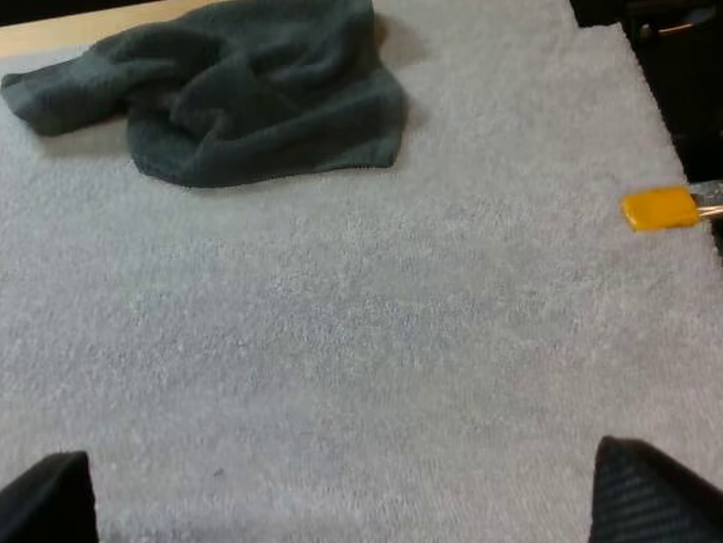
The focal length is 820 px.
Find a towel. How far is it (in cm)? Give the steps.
Location: (249, 90)
Edges: (22, 118), (389, 73)
Size in pixels = sqrt((389 - 22)^2 + (118 - 73)^2) = 370 px
Real size ≈ 23.8 cm
Depth = focal length * real size / size in pixels = 820 * 23.8 / 370 = 52.7 cm
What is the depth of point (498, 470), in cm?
35.6
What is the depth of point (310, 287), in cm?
44.1
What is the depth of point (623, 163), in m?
0.457
